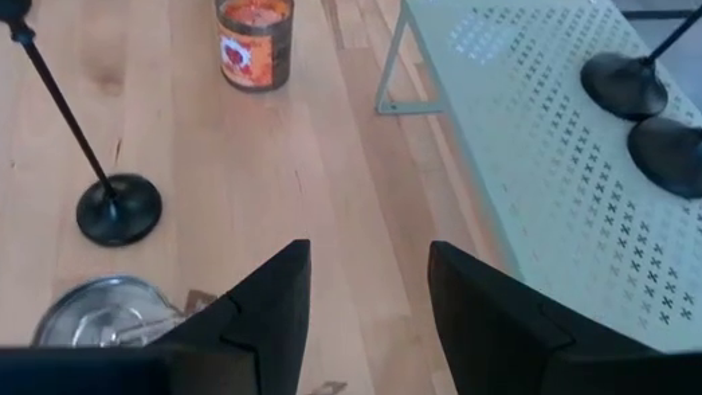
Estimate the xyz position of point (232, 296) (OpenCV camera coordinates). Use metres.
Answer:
(-0.020, 0.017, 0.073)

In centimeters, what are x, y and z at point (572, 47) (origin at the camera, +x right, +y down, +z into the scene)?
(19.2, -13.0, 38.3)

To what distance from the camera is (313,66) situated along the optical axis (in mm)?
503

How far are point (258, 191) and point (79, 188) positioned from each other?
15.6 cm

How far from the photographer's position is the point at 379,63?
525mm

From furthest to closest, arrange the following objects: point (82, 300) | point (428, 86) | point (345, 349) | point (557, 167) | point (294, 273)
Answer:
point (428, 86) > point (345, 349) > point (557, 167) > point (82, 300) > point (294, 273)

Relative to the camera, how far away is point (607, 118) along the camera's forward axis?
1.130ft

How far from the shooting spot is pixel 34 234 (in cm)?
34.8

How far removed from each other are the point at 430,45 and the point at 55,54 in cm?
38.9

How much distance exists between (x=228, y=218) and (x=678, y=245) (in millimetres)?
339

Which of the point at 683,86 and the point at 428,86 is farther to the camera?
the point at 683,86

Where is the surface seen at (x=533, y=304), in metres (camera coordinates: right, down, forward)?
(0.030, 0.018, 0.074)

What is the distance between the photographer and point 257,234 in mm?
386

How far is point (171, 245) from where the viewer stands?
366mm

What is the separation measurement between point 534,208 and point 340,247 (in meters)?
0.17

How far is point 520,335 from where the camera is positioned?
6.7 centimetres

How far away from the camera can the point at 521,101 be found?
0.34m

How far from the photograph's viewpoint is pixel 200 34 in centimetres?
49.5

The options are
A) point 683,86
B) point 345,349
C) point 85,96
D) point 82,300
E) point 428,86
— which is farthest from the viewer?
point 683,86

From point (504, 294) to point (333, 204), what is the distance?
0.34 metres

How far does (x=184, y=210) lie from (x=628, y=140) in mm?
365

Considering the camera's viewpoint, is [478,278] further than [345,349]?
No

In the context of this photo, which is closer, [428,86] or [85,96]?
[85,96]
